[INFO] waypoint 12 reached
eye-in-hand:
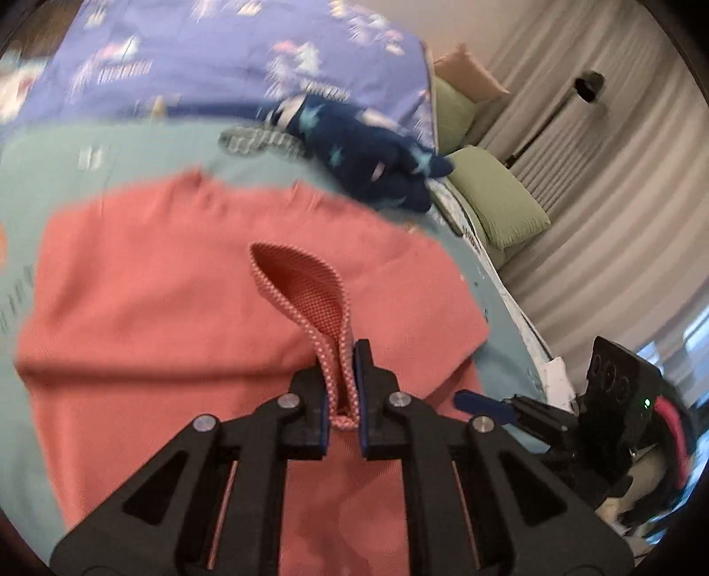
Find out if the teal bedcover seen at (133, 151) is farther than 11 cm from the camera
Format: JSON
{"result": true}
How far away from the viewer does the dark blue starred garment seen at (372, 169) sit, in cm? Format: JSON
{"result_cm": 32.4}
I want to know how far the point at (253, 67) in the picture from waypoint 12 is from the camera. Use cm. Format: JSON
{"result_cm": 52.2}
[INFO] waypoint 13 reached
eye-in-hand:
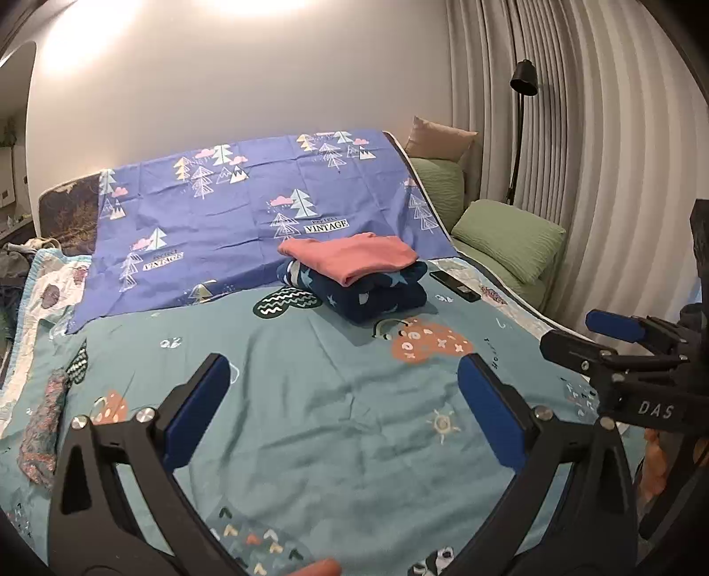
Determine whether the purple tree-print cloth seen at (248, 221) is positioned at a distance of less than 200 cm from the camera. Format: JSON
{"result": true}
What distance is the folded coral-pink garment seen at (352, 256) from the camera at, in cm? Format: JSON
{"result_cm": 46.6}
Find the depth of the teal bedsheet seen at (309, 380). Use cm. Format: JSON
{"result_cm": 38.0}
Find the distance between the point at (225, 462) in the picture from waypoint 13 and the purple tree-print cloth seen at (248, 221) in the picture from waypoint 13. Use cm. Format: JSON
{"result_cm": 82.3}
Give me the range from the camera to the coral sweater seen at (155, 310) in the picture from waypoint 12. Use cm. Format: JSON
{"result_cm": 14.5}
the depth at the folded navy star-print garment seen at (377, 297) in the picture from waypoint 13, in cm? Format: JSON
{"result_cm": 51.6}
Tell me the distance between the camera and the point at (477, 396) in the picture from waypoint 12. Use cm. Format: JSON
{"result_cm": 18.2}
